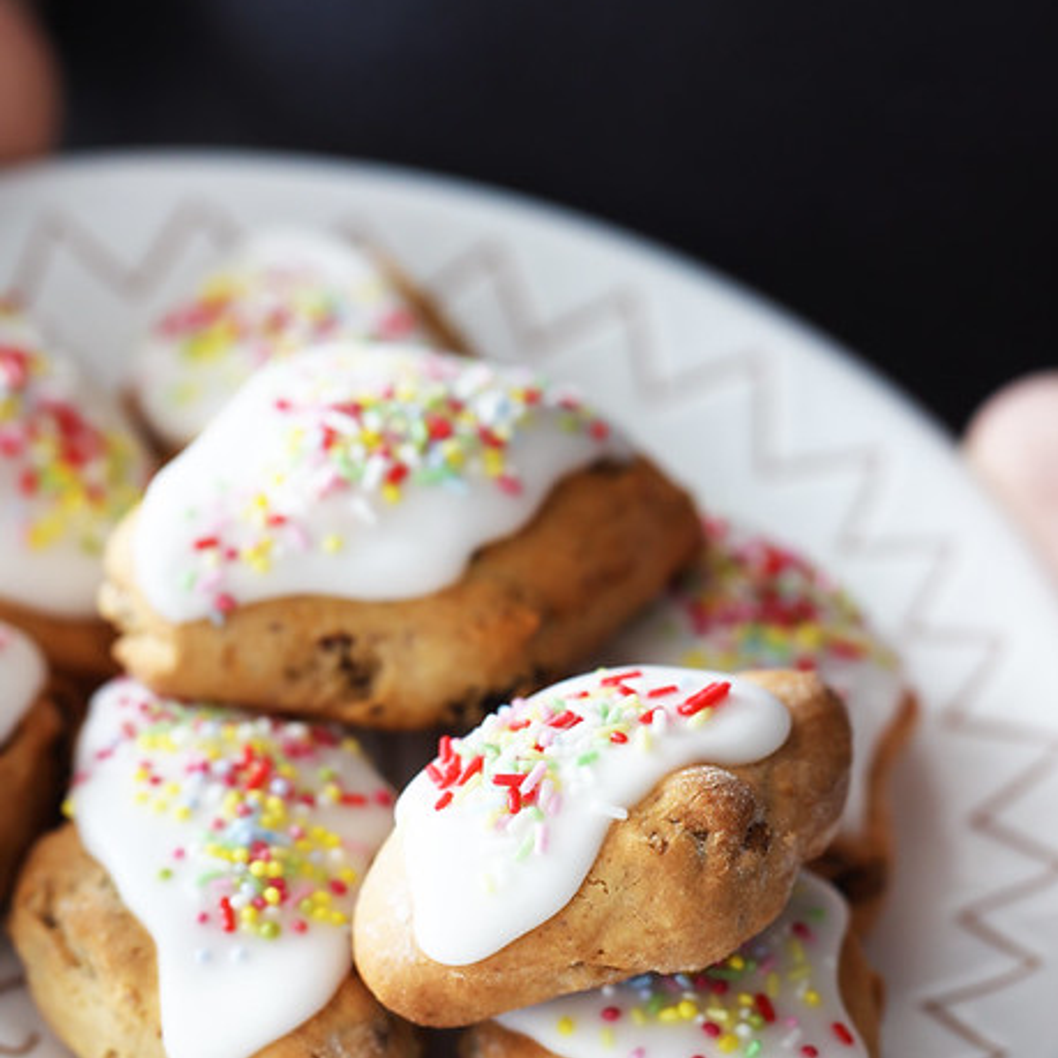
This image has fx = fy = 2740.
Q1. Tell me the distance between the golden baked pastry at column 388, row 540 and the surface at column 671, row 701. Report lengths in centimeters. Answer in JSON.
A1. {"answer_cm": 5.7}

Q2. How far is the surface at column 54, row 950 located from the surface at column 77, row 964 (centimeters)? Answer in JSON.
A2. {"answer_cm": 0.5}

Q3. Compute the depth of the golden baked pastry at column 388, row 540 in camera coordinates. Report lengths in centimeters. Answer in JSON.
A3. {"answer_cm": 41.6}

